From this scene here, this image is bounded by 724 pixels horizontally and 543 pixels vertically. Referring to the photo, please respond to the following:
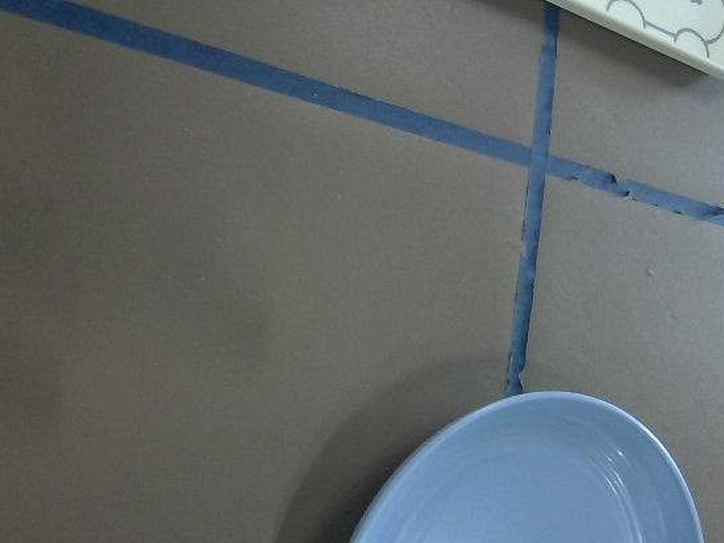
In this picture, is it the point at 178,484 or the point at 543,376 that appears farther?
the point at 543,376

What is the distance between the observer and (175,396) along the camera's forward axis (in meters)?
0.223

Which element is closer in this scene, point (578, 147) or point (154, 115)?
point (154, 115)

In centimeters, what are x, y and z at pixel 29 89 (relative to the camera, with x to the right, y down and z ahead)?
(-11.0, -6.0, 20.8)

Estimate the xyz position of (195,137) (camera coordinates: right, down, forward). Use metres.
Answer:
(-0.061, -0.050, 0.230)

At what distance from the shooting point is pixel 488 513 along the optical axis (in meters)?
0.268

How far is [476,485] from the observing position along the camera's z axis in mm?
265

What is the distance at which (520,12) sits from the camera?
11.57 inches

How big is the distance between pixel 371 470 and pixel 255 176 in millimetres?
127

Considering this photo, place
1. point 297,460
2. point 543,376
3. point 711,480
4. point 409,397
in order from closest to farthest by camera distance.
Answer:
1. point 297,460
2. point 409,397
3. point 543,376
4. point 711,480

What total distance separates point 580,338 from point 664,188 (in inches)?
3.95

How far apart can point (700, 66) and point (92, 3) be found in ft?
0.992

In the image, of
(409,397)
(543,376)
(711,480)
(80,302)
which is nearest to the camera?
(80,302)

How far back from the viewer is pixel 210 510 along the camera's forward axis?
8.87 inches

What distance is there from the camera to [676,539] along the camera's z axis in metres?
0.298

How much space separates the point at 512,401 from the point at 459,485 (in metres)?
0.044

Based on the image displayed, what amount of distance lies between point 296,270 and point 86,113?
9.2 centimetres

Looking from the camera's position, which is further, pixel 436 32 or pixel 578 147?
pixel 578 147

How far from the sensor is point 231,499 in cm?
22.9

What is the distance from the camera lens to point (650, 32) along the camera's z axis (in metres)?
0.317

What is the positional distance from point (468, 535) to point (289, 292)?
131mm

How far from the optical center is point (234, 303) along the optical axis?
23.3cm

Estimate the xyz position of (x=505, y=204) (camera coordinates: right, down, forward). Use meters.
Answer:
(0.067, -0.031, 0.285)
